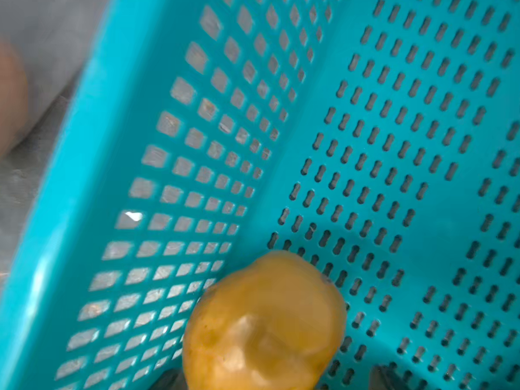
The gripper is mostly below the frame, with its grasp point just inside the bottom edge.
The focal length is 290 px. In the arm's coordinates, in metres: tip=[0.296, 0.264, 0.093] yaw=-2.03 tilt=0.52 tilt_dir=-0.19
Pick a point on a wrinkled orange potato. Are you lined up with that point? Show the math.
Wrinkled orange potato: at (266, 323)
Spot straight below the gripper: (289, 348)
Error right in the picture ≈ -0.009 m
Error up in the picture ≈ 0.010 m
Picture right, in the arm's axes = (cos(yaw), sin(yaw)) = (cos(-2.03), sin(-2.03)) = (-0.443, -0.896)
Picture up, in the arm's axes = (-sin(yaw), cos(yaw)) = (0.896, -0.443)
Move = error right · picture right + error up · picture up = -0.009 · (-0.443, -0.896) + 0.010 · (0.896, -0.443) = (0.013, 0.004) m
Target = tip + move = (0.296, 0.264) + (0.013, 0.004) = (0.309, 0.268) m
Length of the move = √(0.013² + 0.004²) = 0.014 m
Lined up (within 0.02 m)? 0.014 < 0.02, so yes
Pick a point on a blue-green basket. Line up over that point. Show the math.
Blue-green basket: at (436, 126)
Spot straight below the gripper: (289, 348)
Error right in the picture ≈ 0.076 m
Error up in the picture ≈ 0.100 m
Picture right, in the arm's axes = (cos(yaw), sin(yaw)) = (cos(-2.03), sin(-2.03)) = (-0.443, -0.896)
Picture up, in the arm's axes = (-sin(yaw), cos(yaw)) = (0.896, -0.443)
Move = error right · picture right + error up · picture up = 0.076 · (-0.443, -0.896) + 0.100 · (0.896, -0.443) = (0.056, -0.112) m
Target = tip + move = (0.296, 0.264) + (0.056, -0.112) = (0.352, 0.152) m
Length of the move = √(0.056² + (-0.112)²) = 0.125 m
Lined up before moving (within 0.02 m)? 0.125 ≥ 0.02, so no
